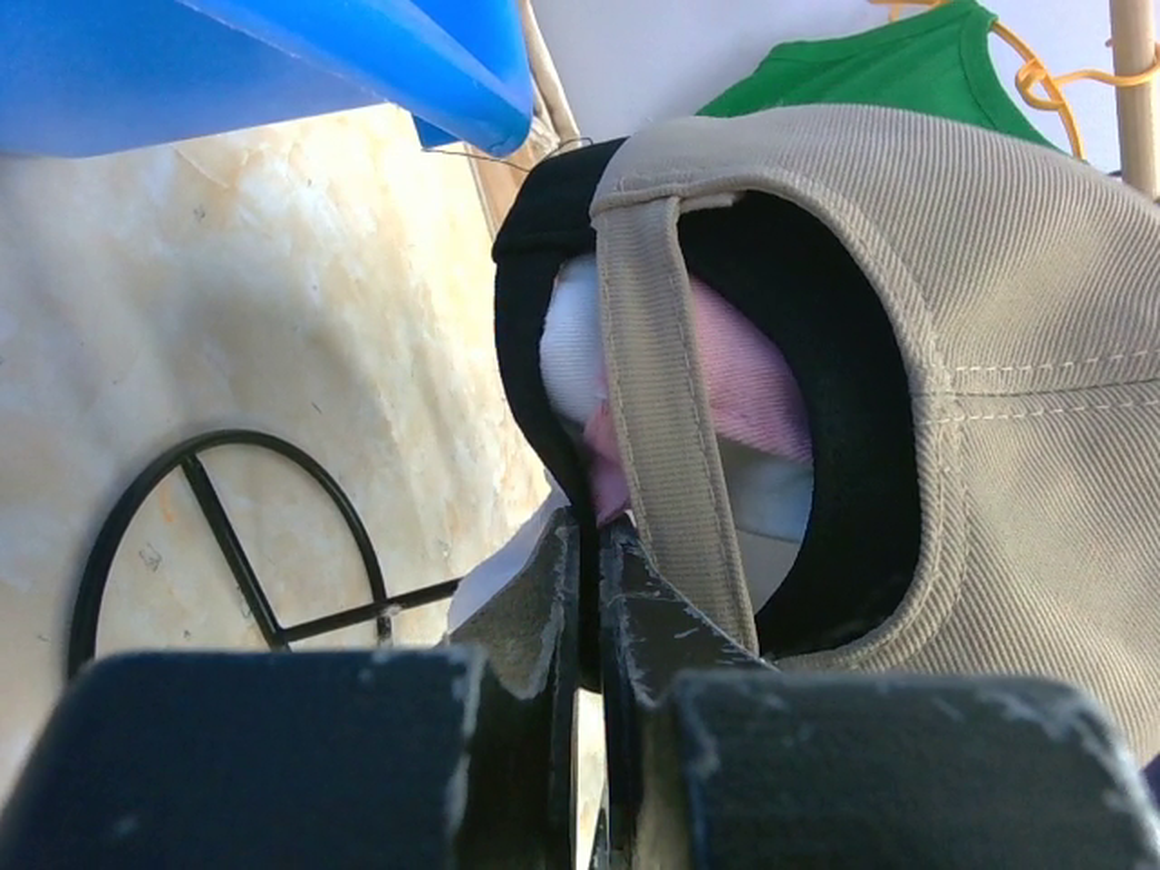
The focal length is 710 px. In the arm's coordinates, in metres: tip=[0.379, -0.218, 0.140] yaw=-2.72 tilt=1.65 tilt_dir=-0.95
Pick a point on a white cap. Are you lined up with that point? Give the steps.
White cap: pixel (577, 361)
Going straight down, the gripper lands at: (593, 527)
Offset right in the image ≈ -0.035 m
Offset up in the image ≈ 0.008 m
Image right, in the arm's axes = (cos(yaw), sin(yaw)) = (cos(-2.72), sin(-2.72)) = (-0.912, -0.409)
Image up, in the arm's axes = (-sin(yaw), cos(yaw)) = (0.409, -0.912)
Move = offset right * image right + offset up * image up = -0.035 * (-0.912, -0.409) + 0.008 * (0.409, -0.912) = (0.035, 0.007) m
Target = tip + move = (0.379, -0.218) + (0.035, 0.007) = (0.414, -0.211) m
Length of the move = sqrt(0.035^2 + 0.007^2) = 0.036 m
Lined up (within 0.02 m)? 0.036 >= 0.02, so no
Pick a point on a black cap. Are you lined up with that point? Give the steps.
Black cap: pixel (852, 454)
Going straight down, the gripper lands at: (593, 527)
Offset right in the image ≈ -0.010 m (measured in the arm's xy plane; from this camera angle, the point appears right of the landing spot)
Offset up in the image ≈ -0.010 m (measured in the arm's xy plane; from this camera angle, the point appears above the landing spot)
Image right, in the arm's axes = (cos(yaw), sin(yaw)) = (cos(-2.72), sin(-2.72)) = (-0.912, -0.409)
Image up, in the arm's axes = (-sin(yaw), cos(yaw)) = (0.409, -0.912)
Move = offset right * image right + offset up * image up = -0.010 * (-0.912, -0.409) + (-0.010) * (0.409, -0.912) = (0.005, 0.013) m
Target = tip + move = (0.379, -0.218) + (0.005, 0.013) = (0.384, -0.205) m
Length of the move = sqrt(0.005^2 + 0.013^2) = 0.014 m
Lined up (within 0.02 m)? 0.014 < 0.02, so yes
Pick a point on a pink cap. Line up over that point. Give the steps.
Pink cap: pixel (744, 385)
Going straight down, the gripper lands at: (593, 527)
Offset right in the image ≈ -0.024 m (measured in the arm's xy plane; from this camera angle, the point appears right of the landing spot)
Offset up in the image ≈ 0.001 m
Image right, in the arm's axes = (cos(yaw), sin(yaw)) = (cos(-2.72), sin(-2.72)) = (-0.912, -0.409)
Image up, in the arm's axes = (-sin(yaw), cos(yaw)) = (0.409, -0.912)
Move = offset right * image right + offset up * image up = -0.024 * (-0.912, -0.409) + 0.001 * (0.409, -0.912) = (0.022, 0.009) m
Target = tip + move = (0.379, -0.218) + (0.022, 0.009) = (0.401, -0.209) m
Length of the move = sqrt(0.022^2 + 0.009^2) = 0.024 m
Lined up before the move (within 0.02 m)? 0.024 >= 0.02, so no
